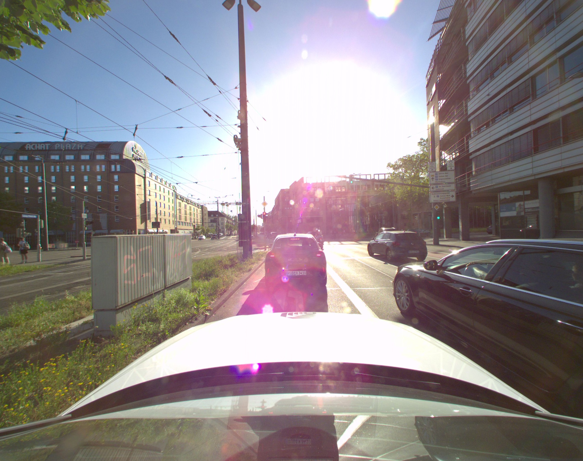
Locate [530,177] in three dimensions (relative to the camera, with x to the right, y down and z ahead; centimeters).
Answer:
(1483, -325, 1376)

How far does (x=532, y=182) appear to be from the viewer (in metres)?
14.9

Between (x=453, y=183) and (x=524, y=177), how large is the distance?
612 centimetres

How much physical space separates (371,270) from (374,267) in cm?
65

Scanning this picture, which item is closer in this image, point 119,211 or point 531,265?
point 531,265

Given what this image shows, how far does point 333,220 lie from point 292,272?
6240 cm

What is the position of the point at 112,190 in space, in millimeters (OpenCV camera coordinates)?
(-50042, -10520, 59663)

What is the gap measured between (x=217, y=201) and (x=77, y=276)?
56.7 feet

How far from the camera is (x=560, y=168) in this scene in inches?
476

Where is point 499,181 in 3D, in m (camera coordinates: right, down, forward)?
(14.80, -3.37, 15.84)

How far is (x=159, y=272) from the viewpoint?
4.24m

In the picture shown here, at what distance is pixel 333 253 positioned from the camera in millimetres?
14384

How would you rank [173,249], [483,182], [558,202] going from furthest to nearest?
[483,182] > [558,202] > [173,249]

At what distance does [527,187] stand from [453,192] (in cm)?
479

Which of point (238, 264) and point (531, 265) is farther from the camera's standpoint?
point (238, 264)

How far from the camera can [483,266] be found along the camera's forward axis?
281 centimetres

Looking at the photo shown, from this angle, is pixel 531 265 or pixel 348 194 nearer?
pixel 531 265

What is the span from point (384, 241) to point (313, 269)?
673cm

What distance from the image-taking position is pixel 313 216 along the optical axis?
246 ft

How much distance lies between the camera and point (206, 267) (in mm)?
9339

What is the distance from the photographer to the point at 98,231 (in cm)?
5895

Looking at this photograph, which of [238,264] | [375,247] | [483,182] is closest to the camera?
[238,264]

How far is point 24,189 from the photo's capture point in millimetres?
58498
